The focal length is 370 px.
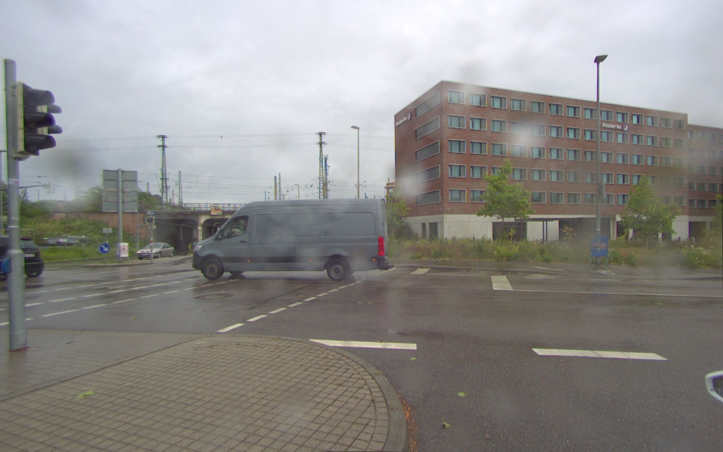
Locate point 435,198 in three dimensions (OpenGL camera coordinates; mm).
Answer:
(9209, 3719, -48028)

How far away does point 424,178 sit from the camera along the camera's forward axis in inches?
1987

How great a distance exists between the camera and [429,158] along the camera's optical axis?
49167 mm

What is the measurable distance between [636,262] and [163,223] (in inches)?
2492

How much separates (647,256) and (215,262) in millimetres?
17560

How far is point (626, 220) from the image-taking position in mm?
26448

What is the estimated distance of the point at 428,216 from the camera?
49.7 meters

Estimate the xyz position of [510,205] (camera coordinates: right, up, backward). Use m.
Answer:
(9.81, 1.50, -24.87)

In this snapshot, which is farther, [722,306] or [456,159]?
[456,159]

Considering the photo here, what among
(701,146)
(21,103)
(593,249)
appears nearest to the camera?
(21,103)

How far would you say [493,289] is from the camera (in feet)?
29.0

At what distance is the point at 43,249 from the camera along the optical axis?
540 inches

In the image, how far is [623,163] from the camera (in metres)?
56.7

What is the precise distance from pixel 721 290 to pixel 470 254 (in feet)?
35.4

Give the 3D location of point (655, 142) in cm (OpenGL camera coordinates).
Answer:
(4648, 1320, -5928)

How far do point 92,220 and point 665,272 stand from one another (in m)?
55.2

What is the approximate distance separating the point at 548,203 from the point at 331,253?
48404 millimetres

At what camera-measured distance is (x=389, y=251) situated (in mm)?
11715

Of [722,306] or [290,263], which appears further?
[290,263]

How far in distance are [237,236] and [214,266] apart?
1200 millimetres

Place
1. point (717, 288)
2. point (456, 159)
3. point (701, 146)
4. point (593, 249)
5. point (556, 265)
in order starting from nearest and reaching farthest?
point (717, 288)
point (556, 265)
point (593, 249)
point (456, 159)
point (701, 146)

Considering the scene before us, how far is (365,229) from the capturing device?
11.9 metres

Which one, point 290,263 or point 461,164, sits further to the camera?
point 461,164
